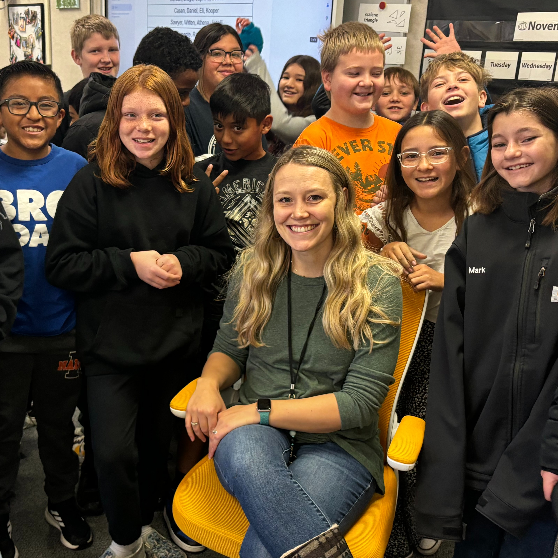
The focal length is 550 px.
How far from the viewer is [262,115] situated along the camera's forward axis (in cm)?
208

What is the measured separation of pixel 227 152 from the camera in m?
2.07

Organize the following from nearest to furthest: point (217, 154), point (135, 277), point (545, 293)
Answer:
point (545, 293), point (135, 277), point (217, 154)

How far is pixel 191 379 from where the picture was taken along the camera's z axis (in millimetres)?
2139

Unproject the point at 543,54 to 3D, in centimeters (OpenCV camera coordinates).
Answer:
(150, -127, 311)

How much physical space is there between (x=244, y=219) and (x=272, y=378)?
2.25 ft

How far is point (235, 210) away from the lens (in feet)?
6.69

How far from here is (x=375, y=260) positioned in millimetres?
1614

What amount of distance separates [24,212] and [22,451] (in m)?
1.34

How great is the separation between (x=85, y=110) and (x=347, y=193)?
125cm

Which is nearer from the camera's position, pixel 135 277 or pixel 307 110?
pixel 135 277

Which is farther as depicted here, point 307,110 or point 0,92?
point 307,110

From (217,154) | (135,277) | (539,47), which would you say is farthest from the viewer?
(539,47)

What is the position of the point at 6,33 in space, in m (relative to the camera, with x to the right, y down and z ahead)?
(-2.59, -2.33, 5.24)

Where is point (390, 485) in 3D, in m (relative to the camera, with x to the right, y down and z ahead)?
(0.31, 0.58, 1.55)

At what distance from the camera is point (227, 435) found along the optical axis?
148 cm

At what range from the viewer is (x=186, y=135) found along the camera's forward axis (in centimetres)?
183

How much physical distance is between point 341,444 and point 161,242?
32.8 inches

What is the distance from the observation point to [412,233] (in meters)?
1.82

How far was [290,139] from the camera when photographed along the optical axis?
9.68ft

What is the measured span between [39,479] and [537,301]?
2.08m

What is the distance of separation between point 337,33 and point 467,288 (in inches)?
51.0
